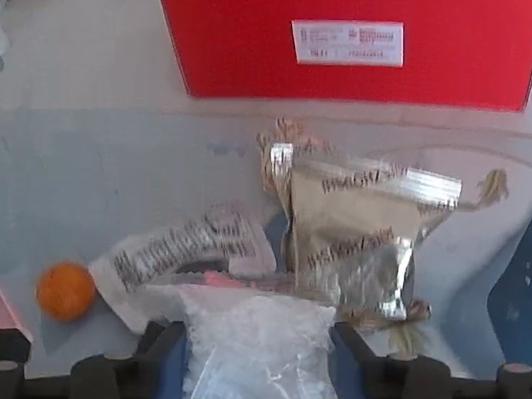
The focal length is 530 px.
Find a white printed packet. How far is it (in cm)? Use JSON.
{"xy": [228, 235], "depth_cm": 31.9}
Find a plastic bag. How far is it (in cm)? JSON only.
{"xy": [259, 347], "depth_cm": 13.3}
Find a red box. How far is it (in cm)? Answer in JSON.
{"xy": [421, 3], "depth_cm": 32.0}
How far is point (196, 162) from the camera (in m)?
0.387
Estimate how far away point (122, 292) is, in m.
0.304
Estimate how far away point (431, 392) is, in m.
0.081
